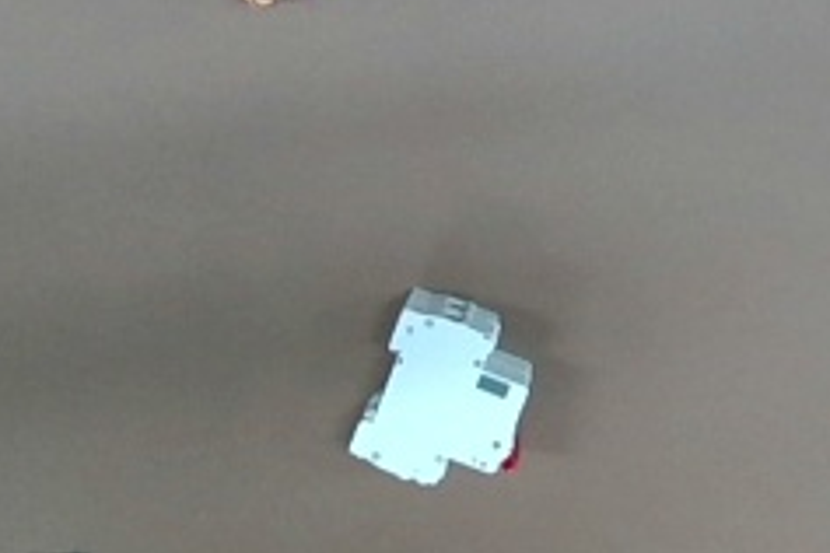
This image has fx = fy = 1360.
<question>Estimate the white breaker at (453, 393)'s real width, not how big it looks in the image. Give it in centimetres.</question>
<answer>Something like 6 centimetres.</answer>
<question>Camera-to-white breaker at (453, 393) range? Give it in centimetres.</question>
<answer>Its depth is about 61 centimetres.</answer>
